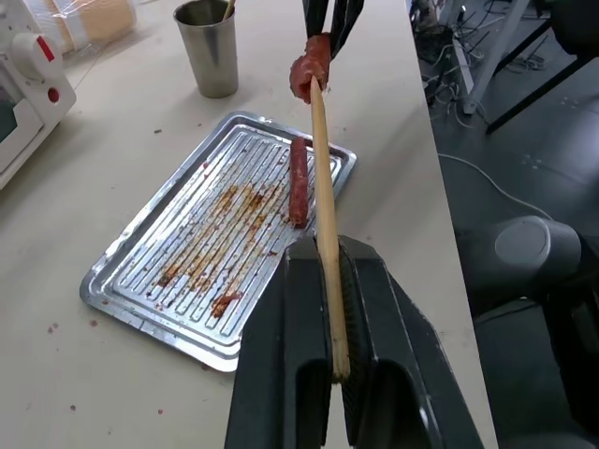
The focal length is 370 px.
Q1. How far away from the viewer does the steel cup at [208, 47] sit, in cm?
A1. About 36.9 cm

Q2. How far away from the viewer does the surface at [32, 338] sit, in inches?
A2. About 10.3 in

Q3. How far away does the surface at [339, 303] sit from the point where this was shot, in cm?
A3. About 7.6 cm

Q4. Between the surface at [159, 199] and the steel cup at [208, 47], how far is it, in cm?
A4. About 16.8 cm

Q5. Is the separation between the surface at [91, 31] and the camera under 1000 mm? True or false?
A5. True

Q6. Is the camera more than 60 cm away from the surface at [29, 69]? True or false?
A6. False

